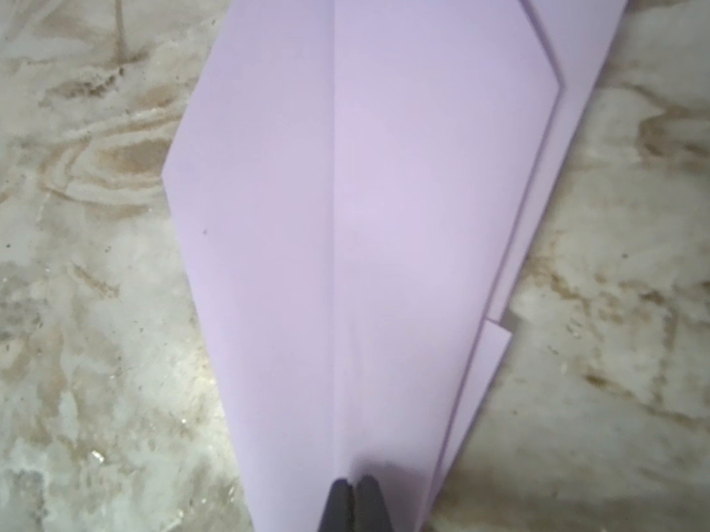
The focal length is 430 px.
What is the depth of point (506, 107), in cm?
9.6
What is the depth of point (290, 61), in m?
0.113
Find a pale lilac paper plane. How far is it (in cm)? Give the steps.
Position in the image: (366, 156)
Endpoints: (175, 139), (520, 262)
Size in the image = √((520 - 175)² + (262 - 139)²) = 366 px
True size ≈ 9.6 cm
Depth = focal length · true size / size in the image = 430 · 9.6 / 366 = 11.3 cm
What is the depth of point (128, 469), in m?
0.116
